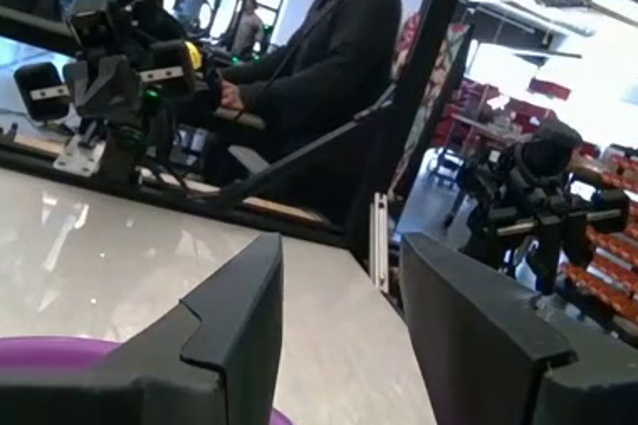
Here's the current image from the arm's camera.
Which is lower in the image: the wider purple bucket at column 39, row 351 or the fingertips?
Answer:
the wider purple bucket at column 39, row 351
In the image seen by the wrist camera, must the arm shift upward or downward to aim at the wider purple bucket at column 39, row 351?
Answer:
down
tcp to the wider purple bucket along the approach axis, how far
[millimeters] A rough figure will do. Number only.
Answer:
33
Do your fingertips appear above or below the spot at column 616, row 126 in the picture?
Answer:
below
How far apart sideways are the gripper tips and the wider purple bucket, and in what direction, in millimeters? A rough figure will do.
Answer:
left 83
